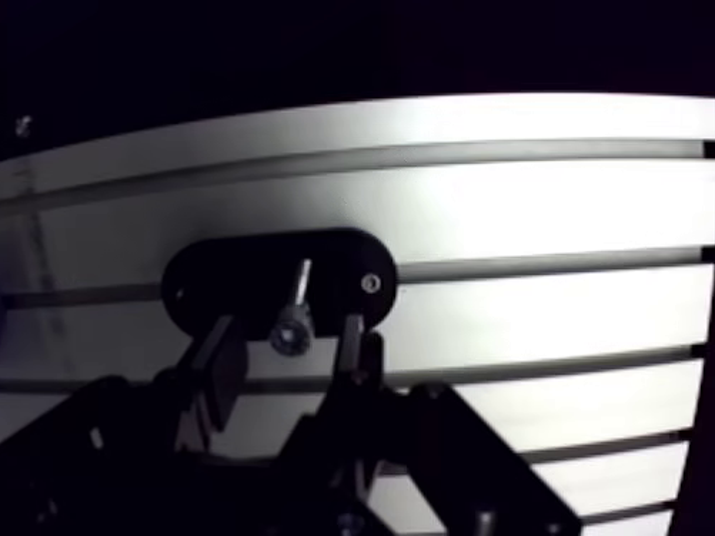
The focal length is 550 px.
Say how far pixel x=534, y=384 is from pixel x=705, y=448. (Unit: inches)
roughly 50.7 in
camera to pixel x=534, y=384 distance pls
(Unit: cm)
roughly 24.2 cm
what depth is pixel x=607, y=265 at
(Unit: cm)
roughly 23.0 cm
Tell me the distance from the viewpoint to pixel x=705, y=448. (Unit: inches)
roughly 45.3 in
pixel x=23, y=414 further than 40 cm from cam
no
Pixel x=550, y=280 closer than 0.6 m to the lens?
yes
